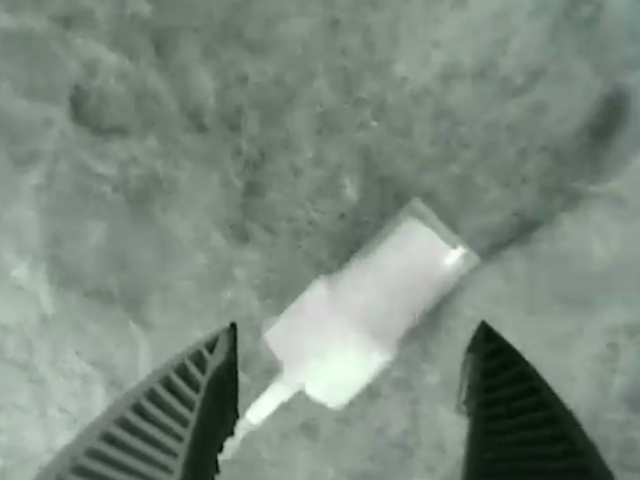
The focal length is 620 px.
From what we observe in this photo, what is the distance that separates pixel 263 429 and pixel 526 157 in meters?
0.084

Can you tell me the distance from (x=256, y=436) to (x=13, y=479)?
0.213 ft

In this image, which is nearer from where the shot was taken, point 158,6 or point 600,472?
point 600,472

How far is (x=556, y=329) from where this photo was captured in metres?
0.134

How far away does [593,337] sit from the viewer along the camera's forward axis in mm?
134

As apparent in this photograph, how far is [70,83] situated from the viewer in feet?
0.431

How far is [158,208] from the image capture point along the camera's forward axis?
13.5 centimetres

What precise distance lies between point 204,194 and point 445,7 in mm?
61

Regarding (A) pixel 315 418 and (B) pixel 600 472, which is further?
(A) pixel 315 418

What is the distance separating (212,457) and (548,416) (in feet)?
0.186

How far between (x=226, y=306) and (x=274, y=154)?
3.6 centimetres

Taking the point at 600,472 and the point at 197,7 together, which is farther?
the point at 197,7

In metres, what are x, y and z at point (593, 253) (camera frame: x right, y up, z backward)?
(0.056, -0.003, -0.130)

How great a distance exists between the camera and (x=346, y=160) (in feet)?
0.428

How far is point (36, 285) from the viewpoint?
5.57 inches

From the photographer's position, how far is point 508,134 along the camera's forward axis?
0.416 ft

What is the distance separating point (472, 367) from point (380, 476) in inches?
1.75

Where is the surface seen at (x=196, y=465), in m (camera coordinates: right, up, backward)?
(-0.019, -0.035, -0.094)

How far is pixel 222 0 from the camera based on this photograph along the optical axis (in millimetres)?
126

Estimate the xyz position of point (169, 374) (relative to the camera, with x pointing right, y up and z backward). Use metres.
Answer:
(-0.027, -0.024, -0.109)

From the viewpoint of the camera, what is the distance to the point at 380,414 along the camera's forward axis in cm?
14.0
